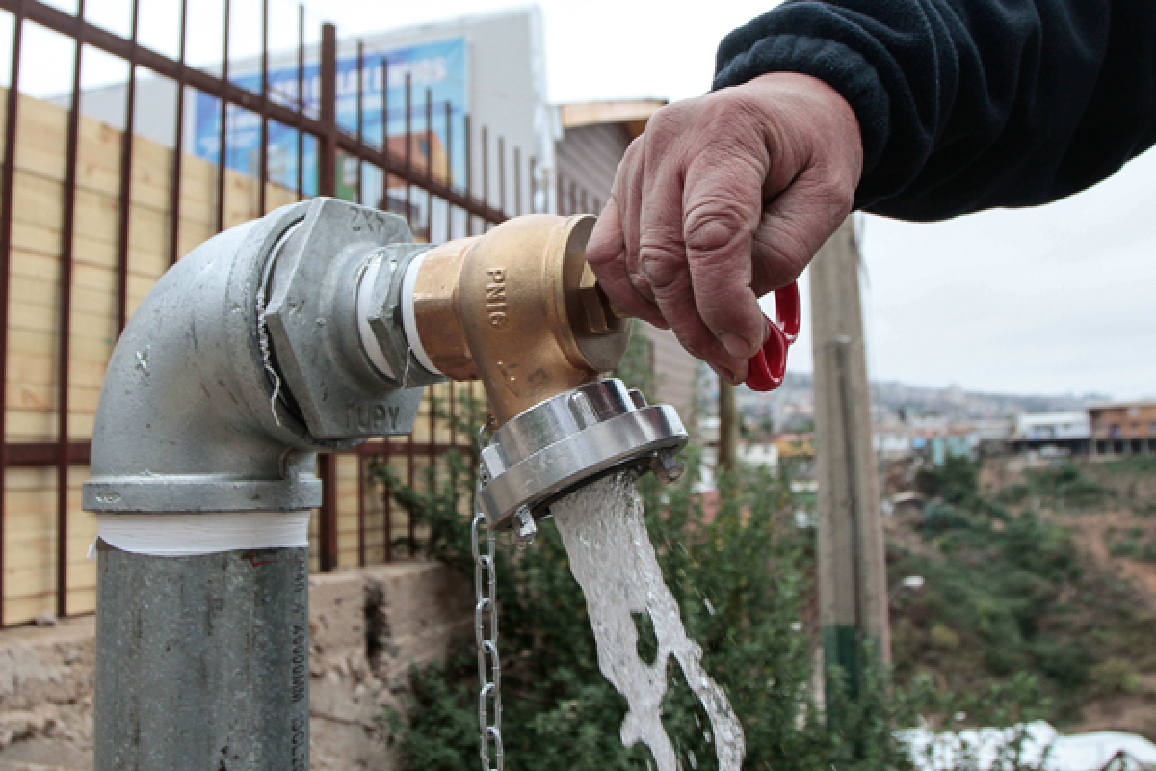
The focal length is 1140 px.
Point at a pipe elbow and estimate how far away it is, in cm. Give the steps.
Location: (203, 394)
Edges: (183, 509), (234, 228)
Size in pixels = √((234 − 183)² + (509 − 228)²) = 286 px
Actual size ≈ 12.5 cm
Distance from the camera = focal length × actual size / size in pixels = 1140 × 12.5 / 286 = 49.8 cm
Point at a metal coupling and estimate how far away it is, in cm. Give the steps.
Location: (575, 448)
Edges: (478, 496), (675, 413)
Size in pixels = √((675 − 478)² + (496 − 413)²) = 214 px
Actual size ≈ 8.7 cm
Distance from the camera = focal length × actual size / size in pixels = 1140 × 8.7 / 214 = 46.3 cm
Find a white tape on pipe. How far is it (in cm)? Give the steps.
Location: (203, 532)
Edges: (97, 534), (307, 529)
Size in pixels = √((307 − 97)² + (534 − 529)²) = 210 px
Actual size ≈ 9.0 cm
Distance from the camera = focal length × actual size / size in pixels = 1140 × 9.0 / 210 = 48.9 cm
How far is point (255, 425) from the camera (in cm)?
50.0
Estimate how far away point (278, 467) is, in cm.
51.5
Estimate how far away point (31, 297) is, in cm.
72.1
